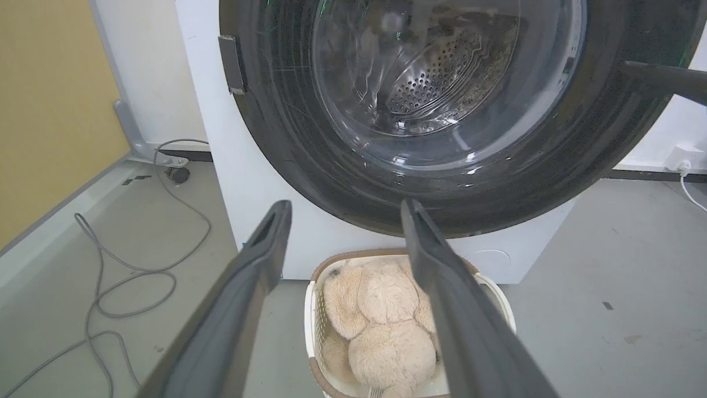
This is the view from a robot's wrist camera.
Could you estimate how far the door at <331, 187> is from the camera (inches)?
about 16.6 inches
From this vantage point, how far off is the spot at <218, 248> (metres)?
about 0.717 metres
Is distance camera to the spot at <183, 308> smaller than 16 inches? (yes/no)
no
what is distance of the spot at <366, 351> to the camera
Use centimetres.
about 43.3 centimetres
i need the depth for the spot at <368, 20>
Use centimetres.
about 34.4 centimetres
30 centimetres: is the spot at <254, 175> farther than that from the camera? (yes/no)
yes
